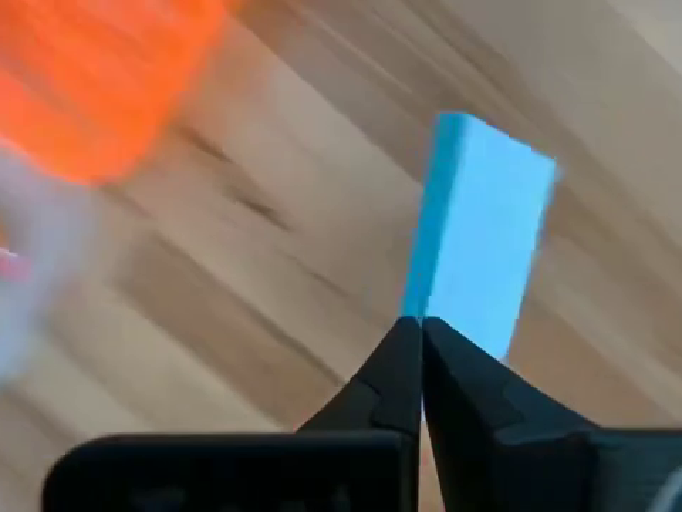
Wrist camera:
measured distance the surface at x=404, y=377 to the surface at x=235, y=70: 15.4 centimetres
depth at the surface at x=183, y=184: 20.3 centimetres
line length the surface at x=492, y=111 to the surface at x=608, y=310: 9.3 centimetres
